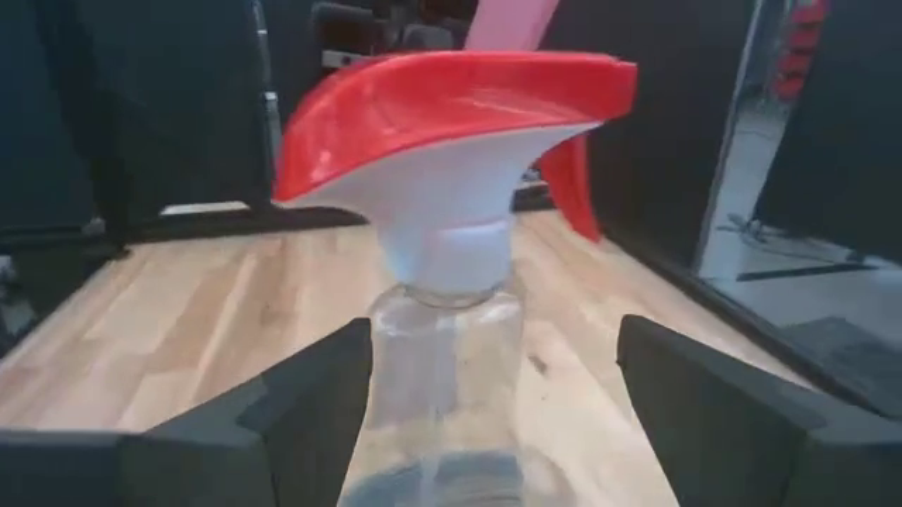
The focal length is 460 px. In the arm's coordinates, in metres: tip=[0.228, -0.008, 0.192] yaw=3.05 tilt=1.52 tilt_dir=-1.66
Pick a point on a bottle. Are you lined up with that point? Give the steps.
Bottle: at (444, 254)
Going straight down, the gripper lands: below the picture
Error right in the picture ≈ -0.012 m
Error up in the picture ≈ 0.022 m
Picture right, in the arm's axes = (cos(yaw), sin(yaw)) = (cos(3.05), sin(3.05)) = (-0.996, 0.091)
Picture up, in the arm's axes = (-sin(yaw), cos(yaw)) = (-0.091, -0.996)
Move = error right × picture right + error up × picture up = -0.012 × (-0.996, 0.091) + 0.022 × (-0.091, -0.996) = (0.010, -0.023) m
New position = tip + move = (0.228, -0.008) + (0.010, -0.023) = (0.238, -0.031) m
Length of the move = √(0.010² + (-0.023)²) = 0.025 m
Lined up (within 0.02 m)? 0.025 ≥ 0.02, so no
